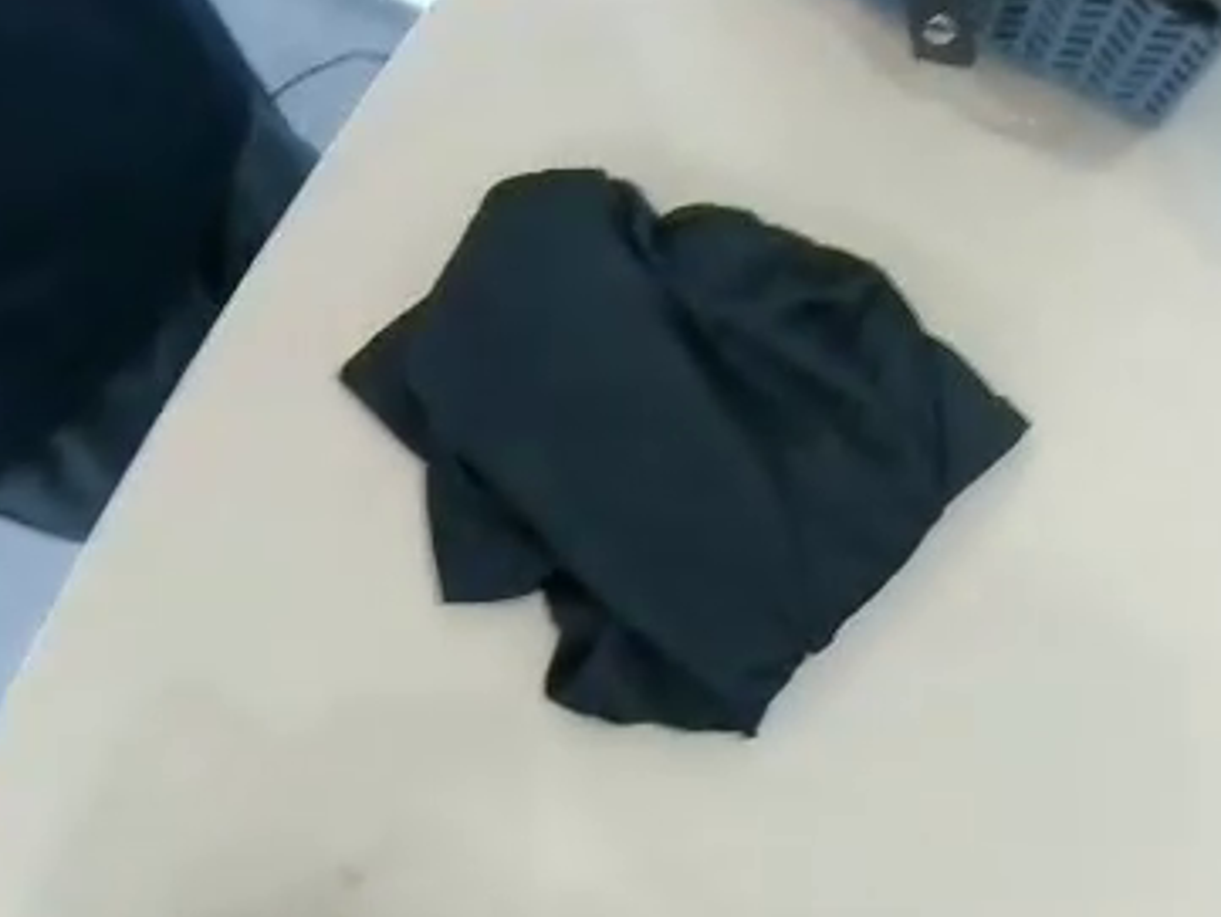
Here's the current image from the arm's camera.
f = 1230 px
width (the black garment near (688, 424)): 8.9 in
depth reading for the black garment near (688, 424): 19.3 in
